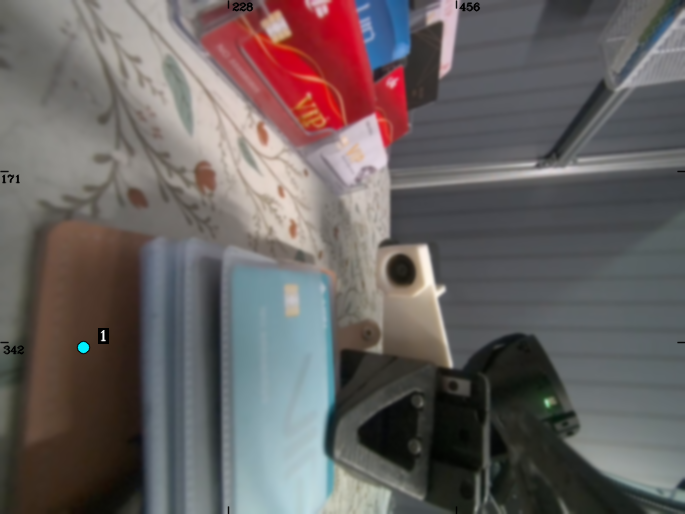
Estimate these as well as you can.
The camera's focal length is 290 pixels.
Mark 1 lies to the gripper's left.
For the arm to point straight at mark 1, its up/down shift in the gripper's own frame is 3.9 cm up.
